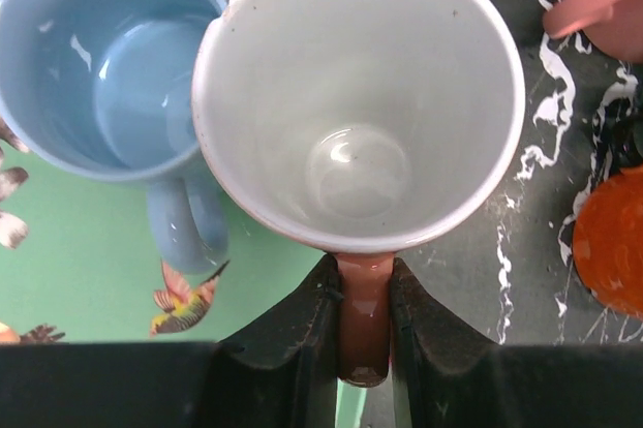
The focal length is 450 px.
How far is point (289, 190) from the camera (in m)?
0.122
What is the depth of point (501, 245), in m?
0.266
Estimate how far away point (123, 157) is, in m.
0.235
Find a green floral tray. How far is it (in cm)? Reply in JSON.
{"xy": [46, 234], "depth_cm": 24.2}
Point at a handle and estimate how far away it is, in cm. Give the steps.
Location: (186, 214)
Opposite edges: (179, 179), (197, 273)
Apparent size = √((197 - 179)² + (273 - 179)²) = 96 px
Actual size ≈ 3.9 cm
Depth = focal length × actual size / apparent size = 450 × 3.9 / 96 = 18.3 cm
